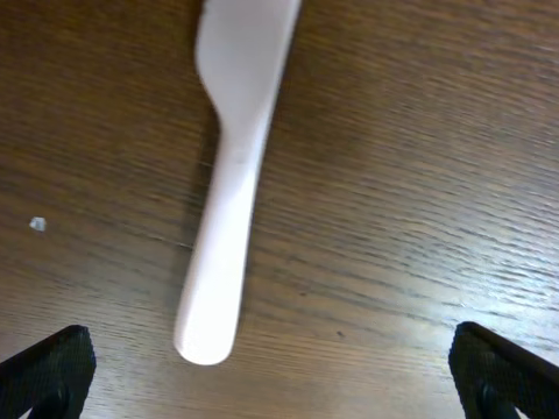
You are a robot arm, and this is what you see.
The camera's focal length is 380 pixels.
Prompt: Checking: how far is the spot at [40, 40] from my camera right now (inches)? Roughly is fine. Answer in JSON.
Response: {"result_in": 4}

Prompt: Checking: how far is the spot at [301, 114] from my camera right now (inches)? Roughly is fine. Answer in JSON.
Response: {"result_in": 4}

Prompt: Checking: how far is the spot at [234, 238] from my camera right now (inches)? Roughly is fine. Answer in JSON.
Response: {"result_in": 5}

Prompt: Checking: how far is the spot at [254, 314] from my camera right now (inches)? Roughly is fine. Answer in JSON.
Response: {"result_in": 6}

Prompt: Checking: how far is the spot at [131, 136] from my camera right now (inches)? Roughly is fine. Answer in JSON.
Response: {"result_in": 4}

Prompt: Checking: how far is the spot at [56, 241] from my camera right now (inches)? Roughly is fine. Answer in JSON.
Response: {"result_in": 5}

